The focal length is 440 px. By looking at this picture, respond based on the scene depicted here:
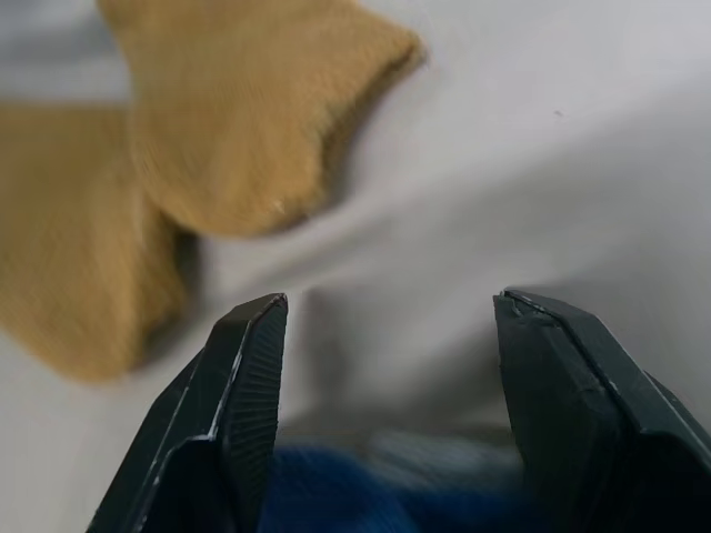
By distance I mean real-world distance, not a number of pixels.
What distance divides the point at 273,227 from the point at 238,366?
0.198 ft

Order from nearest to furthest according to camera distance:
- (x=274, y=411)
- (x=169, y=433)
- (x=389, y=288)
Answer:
1. (x=169, y=433)
2. (x=274, y=411)
3. (x=389, y=288)

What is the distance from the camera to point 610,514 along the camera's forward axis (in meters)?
0.062

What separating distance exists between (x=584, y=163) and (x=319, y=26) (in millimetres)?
89

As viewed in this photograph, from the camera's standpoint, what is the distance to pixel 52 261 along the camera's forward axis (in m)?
0.133

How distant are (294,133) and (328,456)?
8.4 cm

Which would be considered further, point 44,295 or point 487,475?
point 44,295

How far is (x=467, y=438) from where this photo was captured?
93 mm

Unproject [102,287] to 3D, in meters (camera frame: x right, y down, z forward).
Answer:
(-0.070, 0.006, 0.124)

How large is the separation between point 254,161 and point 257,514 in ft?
0.290

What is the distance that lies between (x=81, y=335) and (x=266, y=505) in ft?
0.238

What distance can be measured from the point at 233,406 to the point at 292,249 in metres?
0.064

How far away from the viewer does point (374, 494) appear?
3.42 inches

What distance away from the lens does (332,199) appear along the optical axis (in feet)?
0.406

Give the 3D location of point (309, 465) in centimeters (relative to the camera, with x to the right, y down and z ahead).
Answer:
(-0.9, 4.2, 9.2)

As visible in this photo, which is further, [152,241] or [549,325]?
[152,241]

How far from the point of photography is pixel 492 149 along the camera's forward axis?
12.1cm

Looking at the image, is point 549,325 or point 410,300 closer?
point 549,325

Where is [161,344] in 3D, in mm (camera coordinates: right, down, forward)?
(-51, 21, 118)

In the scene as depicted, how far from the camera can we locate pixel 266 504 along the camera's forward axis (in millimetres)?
87

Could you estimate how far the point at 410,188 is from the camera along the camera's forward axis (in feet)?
0.397

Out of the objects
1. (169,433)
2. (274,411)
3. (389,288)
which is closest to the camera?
(169,433)

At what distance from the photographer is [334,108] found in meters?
0.123
